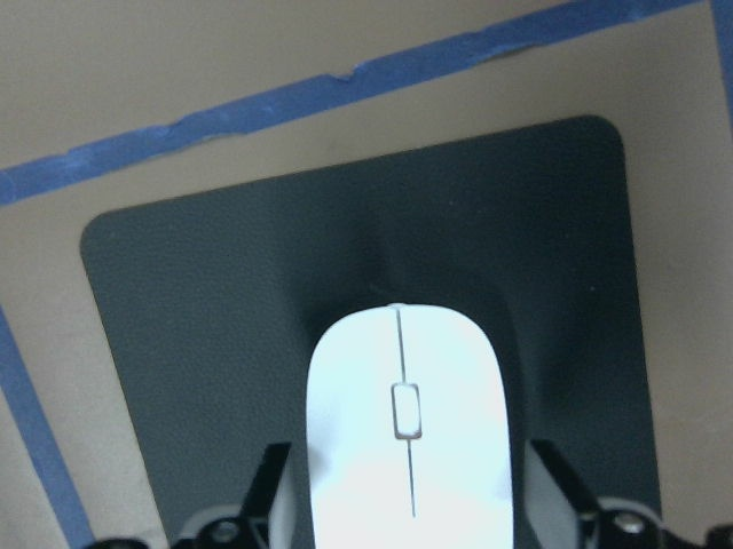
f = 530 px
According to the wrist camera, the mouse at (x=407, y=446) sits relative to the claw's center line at 0.008m up.
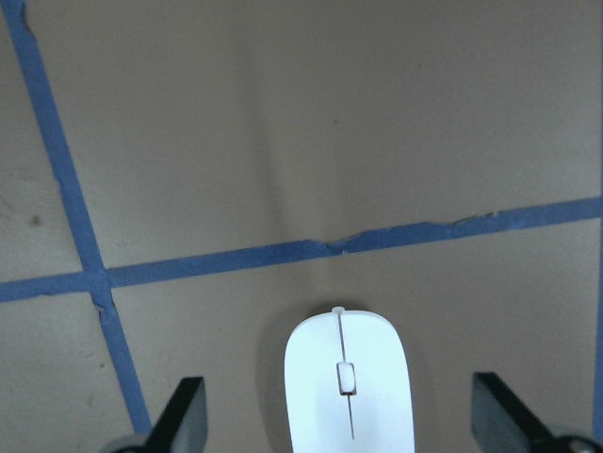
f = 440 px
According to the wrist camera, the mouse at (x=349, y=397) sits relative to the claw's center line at 0.023m down.
